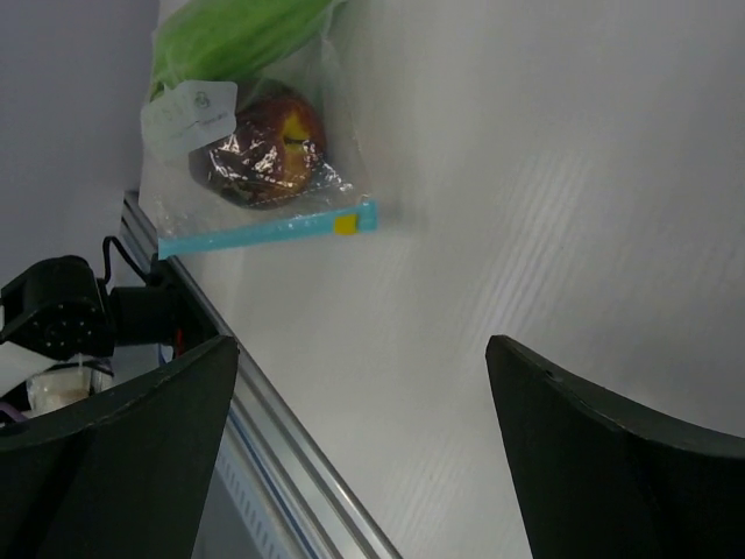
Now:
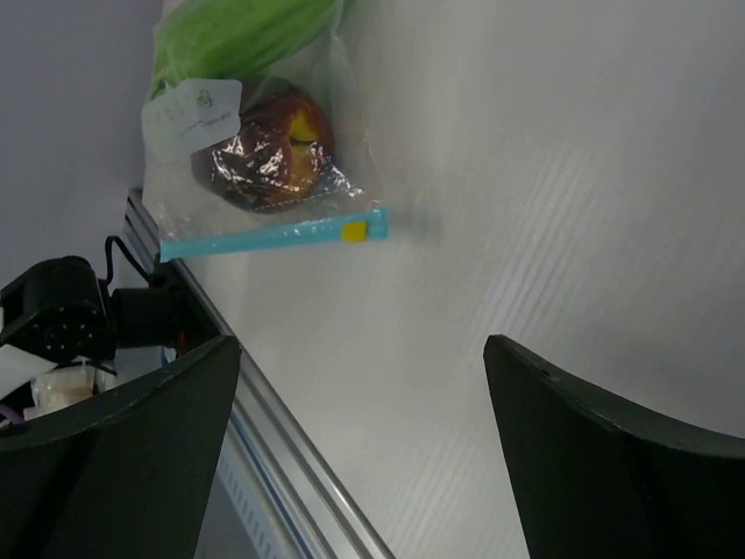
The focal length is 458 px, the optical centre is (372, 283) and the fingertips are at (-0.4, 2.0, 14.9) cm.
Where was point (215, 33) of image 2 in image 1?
[212, 37]
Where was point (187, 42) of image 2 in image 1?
[185, 46]
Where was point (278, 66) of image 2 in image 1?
[272, 69]
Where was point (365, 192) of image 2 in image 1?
[355, 187]
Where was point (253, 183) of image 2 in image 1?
[248, 180]
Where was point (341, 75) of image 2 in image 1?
[332, 76]
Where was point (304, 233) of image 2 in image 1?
[297, 227]
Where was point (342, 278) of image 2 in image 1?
[335, 271]
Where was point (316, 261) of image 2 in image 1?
[309, 255]
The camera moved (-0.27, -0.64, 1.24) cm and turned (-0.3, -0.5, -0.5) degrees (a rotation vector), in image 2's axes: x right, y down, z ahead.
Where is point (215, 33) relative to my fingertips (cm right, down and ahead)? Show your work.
Match in image 1: (212, 37)
Lens distortion: small
Corrected for the turn = (212, 37) rotated by (0.3, 0.5, 0.5) degrees = (218, 33)
Shift in x = 218 − 215 = 3 px, too small to triangulate
Depth ≈ 23.6 cm
Right of the camera ≈ -8.2 cm
Down from the camera ≈ -13.1 cm
Offset = (right, down, depth) − fingertips = (-8.2, -13.1, 23.6) − (-0.4, 2.0, 14.9) = (-7.8, -15.1, 8.7) cm
Between the fingers? no
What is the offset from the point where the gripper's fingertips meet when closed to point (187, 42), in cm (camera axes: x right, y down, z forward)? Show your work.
Match in image 1: (185, 46)
Lens distortion: small
Corrected for the turn = (185, 46) rotated by (0.3, 0.5, 0.5) degrees = (191, 42)
Shift in x = 191 − 187 = 4 px, too small to triangulate
Depth ≈ 23.8 cm
Right of the camera ≈ -9.7 cm
Down from the camera ≈ -12.7 cm
Offset = (right, down, depth) − fingertips = (-9.7, -12.7, 23.8) − (-0.4, 2.0, 14.9) = (-9.3, -14.7, 8.9) cm
Between the fingers? no
